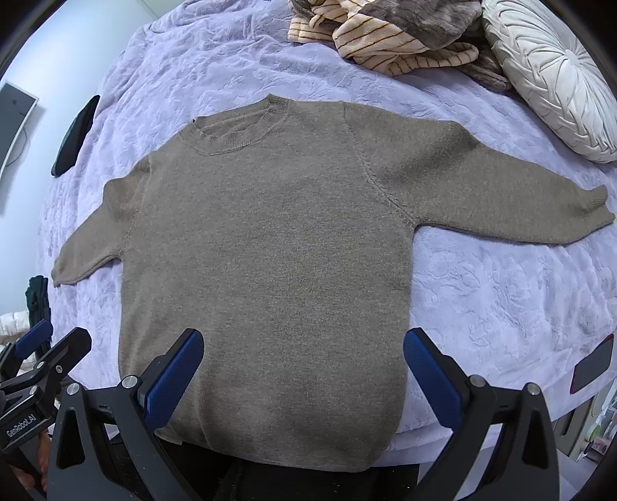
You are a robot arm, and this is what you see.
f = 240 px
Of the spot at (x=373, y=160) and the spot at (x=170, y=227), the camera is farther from the spot at (x=170, y=227).
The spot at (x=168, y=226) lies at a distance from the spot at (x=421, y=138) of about 34.9 centimetres.
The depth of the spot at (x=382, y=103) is 25.5 centimetres.
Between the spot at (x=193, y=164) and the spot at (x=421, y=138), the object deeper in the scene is the spot at (x=193, y=164).
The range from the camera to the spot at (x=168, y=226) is 29.3 centimetres.
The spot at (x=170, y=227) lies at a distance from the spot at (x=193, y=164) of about 9.8 centimetres.
